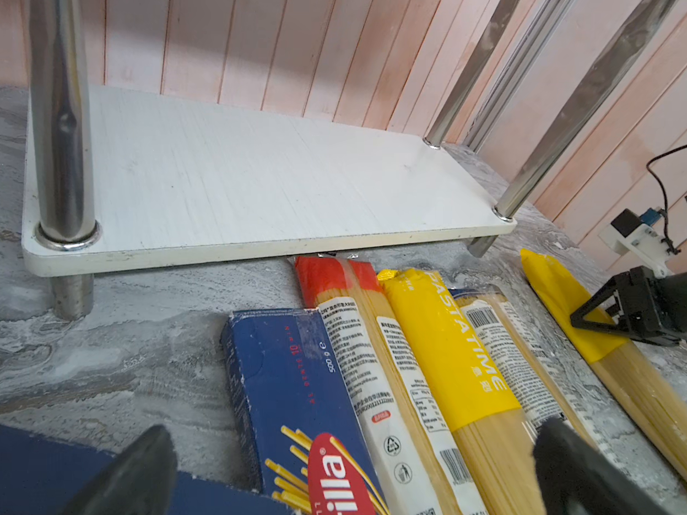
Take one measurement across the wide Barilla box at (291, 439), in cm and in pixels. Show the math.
True span ≈ 6.7 cm
Edges: (245, 456), (355, 417)
Apparent span = √((355 − 245)² + (456 − 417)²) = 117 px
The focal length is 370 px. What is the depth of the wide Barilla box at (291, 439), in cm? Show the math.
Depth = focal length × true span / apparent span = 370 × 6.7 / 117 = 21.2 cm
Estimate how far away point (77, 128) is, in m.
0.177
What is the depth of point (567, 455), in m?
0.081
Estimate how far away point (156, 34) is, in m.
0.460
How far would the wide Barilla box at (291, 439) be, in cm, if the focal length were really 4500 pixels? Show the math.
Depth = focal length × true span / apparent span = 4500 × 6.7 / 117 = 257.7 cm
